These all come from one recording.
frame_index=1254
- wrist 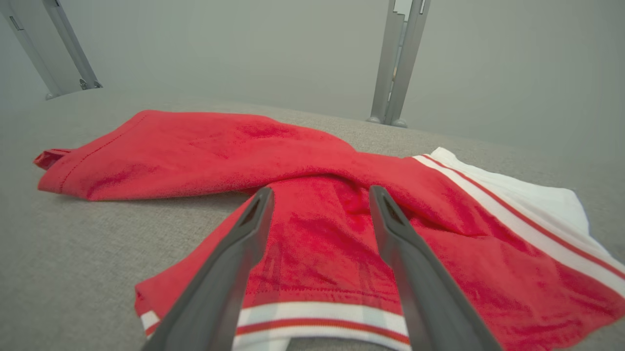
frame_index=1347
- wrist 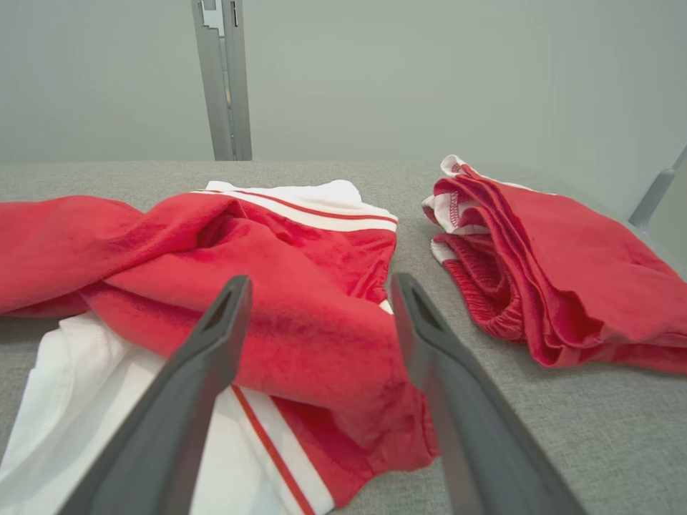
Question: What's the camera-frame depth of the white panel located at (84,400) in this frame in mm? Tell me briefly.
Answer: Maybe 148 mm.

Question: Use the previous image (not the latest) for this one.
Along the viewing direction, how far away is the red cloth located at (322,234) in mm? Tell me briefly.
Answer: Estimated at 135 mm.

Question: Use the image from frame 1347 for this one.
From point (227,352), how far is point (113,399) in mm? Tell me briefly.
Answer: Best guess: 119 mm.

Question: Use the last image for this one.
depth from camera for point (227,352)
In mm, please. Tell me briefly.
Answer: I'd say 81 mm.

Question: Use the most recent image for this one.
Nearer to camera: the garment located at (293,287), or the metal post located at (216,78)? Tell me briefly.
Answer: That would be the garment.

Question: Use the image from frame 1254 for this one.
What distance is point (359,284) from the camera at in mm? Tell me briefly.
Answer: It's about 126 mm away.

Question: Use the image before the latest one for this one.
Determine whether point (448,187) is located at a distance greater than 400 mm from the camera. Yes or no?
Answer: No

